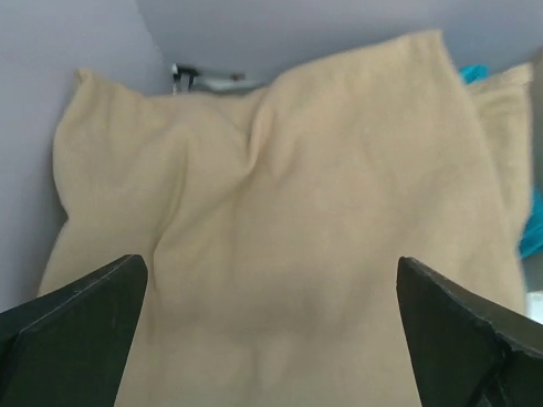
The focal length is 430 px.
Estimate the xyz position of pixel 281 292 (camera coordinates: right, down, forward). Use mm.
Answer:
(6, 47, 230)

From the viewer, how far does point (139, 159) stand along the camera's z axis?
0.804 ft

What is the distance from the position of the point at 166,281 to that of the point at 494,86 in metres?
0.23

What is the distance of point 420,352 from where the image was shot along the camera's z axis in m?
0.12

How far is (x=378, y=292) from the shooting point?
0.22m

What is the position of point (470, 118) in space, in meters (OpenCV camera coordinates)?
(0.116, -0.049, 0.244)

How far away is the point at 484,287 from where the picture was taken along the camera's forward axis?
217 mm

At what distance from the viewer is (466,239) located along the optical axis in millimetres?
224

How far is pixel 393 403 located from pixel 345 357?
0.100 feet

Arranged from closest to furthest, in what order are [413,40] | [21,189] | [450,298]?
1. [450,298]
2. [21,189]
3. [413,40]

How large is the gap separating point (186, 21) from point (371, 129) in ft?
0.47

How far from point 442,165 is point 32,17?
0.690ft

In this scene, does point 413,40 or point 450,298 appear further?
point 413,40

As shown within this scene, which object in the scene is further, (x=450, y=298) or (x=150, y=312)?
(x=150, y=312)

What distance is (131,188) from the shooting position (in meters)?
0.24

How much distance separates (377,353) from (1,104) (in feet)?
0.64

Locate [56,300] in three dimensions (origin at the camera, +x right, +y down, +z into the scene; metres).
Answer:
(-0.050, 0.023, 0.103)

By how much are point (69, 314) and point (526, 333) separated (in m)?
0.10

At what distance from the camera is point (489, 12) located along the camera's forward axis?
253 mm

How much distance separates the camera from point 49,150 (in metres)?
0.20

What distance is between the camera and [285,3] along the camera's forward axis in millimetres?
264

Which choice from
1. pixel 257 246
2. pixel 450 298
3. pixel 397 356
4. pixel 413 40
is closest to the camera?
pixel 450 298

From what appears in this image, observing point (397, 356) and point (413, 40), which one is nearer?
point (397, 356)
